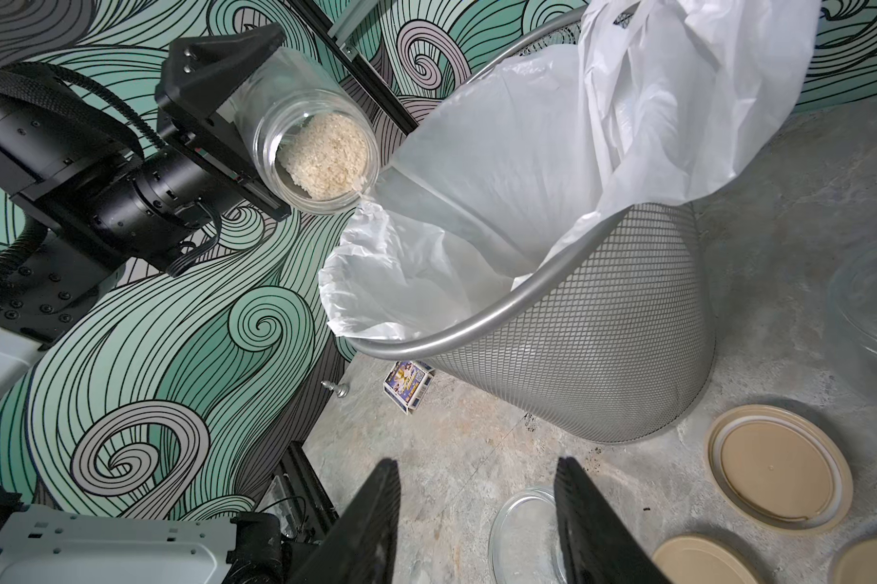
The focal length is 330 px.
(1) How far sideways must you move the gripper to be aligned with the lid seen at x=780, y=471? (Unit: cm) Digits only. Use signs: + is right.
Solution: 23.6
(2) Need the left-right offset of the jar seen at x=290, y=92 wrt the fingertips. (Unit: cm) Digits only. Positive means right.
Solution: -12.5
(3) Up or down relative to the camera picture to get the arm pointing at the jar seen at x=290, y=92?
Solution: up
(4) how much do we shift the wrist sideways to center the fingers on the wastebasket
(Unit: cm) Digits only. Use signs: + is right.
Solution: 6.5
(5) How far forward, along the gripper's axis, is the lid seen at x=780, y=471 from the tips of the jaws? (Unit: cm) Digits only.
Solution: 10.7
(6) What distance along the pointing axis separates the jaws from the jar seen at x=290, y=92? (Unit: cm) Digits only.
Solution: 18.8
